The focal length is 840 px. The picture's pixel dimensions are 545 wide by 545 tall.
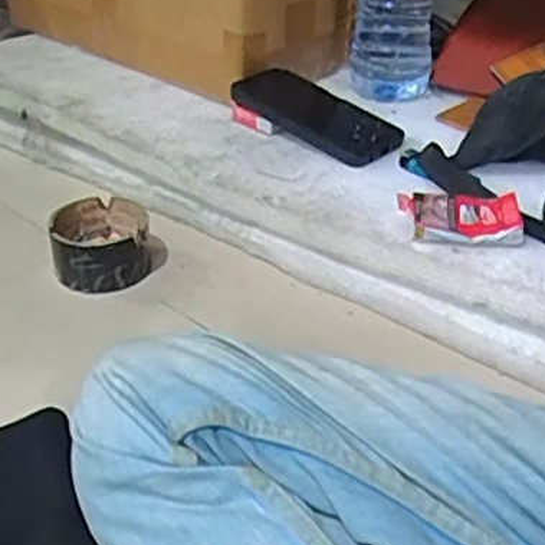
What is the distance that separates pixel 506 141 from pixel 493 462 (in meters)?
0.386

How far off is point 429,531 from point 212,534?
101mm

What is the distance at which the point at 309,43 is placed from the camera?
88.9cm

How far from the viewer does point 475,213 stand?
658 mm

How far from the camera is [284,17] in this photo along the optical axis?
0.841 m

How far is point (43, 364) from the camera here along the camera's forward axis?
62.5 centimetres

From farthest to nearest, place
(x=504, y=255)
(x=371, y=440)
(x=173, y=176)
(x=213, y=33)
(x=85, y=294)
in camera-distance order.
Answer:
(x=213, y=33)
(x=173, y=176)
(x=85, y=294)
(x=504, y=255)
(x=371, y=440)

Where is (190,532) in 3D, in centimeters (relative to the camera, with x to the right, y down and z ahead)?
(-3.9, 12.3, 40.6)

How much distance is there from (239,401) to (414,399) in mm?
92

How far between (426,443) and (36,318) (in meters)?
0.369

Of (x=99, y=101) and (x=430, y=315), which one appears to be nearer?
(x=430, y=315)

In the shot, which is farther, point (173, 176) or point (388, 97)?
point (388, 97)

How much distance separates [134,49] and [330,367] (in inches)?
21.37

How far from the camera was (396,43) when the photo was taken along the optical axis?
874 mm

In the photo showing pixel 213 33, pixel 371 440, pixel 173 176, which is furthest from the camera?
pixel 213 33

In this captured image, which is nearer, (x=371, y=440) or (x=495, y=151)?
(x=371, y=440)

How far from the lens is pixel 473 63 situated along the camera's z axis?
88.3 cm

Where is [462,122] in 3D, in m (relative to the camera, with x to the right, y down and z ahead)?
(0.192, -0.151, 0.841)

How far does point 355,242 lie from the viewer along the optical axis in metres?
0.668

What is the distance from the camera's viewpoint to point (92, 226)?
28.99 inches

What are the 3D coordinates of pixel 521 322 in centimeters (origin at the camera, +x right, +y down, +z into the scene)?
(17.8, 3.6, 60.6)

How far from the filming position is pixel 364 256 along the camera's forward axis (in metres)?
0.667

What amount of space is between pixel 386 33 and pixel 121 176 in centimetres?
31.4
